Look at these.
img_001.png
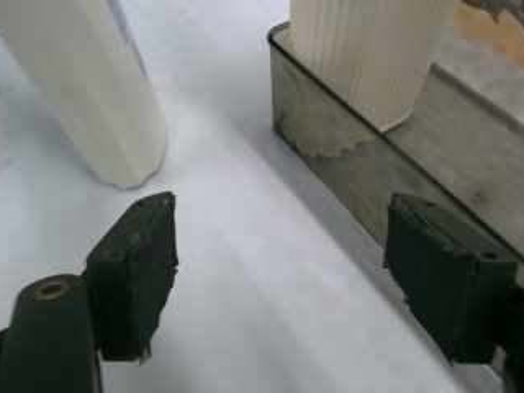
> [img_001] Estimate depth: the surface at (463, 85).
Its depth is about 279 mm.
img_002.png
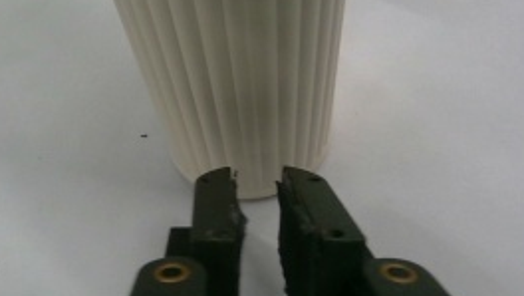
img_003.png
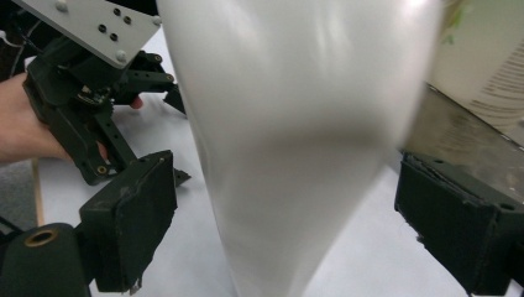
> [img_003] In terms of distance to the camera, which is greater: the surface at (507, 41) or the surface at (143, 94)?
The surface at (143, 94) is further.
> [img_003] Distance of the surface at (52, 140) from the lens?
I'd estimate 195 mm.
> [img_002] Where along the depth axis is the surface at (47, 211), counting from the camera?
About 139 mm from the camera.
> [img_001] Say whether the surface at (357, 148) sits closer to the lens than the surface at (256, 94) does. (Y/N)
Y
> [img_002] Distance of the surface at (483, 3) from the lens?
Depth: 182 mm.
